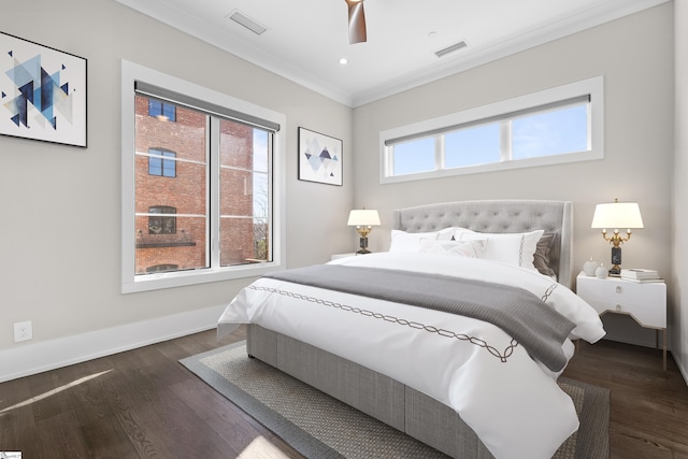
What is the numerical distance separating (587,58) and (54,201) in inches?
180

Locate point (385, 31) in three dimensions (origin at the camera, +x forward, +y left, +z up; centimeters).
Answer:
(317, -41, 194)

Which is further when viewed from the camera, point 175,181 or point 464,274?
point 175,181

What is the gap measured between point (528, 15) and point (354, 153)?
2571 millimetres

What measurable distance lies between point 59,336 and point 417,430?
8.35 feet

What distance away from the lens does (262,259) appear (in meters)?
3.84

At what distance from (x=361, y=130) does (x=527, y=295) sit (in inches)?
144

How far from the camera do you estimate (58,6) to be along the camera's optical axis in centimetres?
232

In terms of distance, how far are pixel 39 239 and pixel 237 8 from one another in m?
2.42

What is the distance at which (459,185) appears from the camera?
3768 mm

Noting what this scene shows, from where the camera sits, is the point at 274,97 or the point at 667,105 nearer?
the point at 667,105

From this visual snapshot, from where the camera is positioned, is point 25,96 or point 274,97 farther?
point 274,97

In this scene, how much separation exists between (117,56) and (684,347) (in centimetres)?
461

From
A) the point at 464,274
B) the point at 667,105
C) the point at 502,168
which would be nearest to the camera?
the point at 464,274

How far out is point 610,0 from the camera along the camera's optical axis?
2.76 meters

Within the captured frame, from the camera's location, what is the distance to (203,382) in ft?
6.81

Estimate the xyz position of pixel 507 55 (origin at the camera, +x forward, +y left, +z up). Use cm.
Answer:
(341, -173, 184)

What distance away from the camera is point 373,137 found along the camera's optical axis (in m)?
4.59

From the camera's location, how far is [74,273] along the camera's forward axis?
94.3 inches

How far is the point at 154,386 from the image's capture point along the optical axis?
2.03m

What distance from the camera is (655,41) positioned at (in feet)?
8.71

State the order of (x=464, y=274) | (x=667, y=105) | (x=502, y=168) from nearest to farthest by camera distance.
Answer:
(x=464, y=274), (x=667, y=105), (x=502, y=168)

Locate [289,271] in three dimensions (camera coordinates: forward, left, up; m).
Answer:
(2.41, 0.41, -0.31)
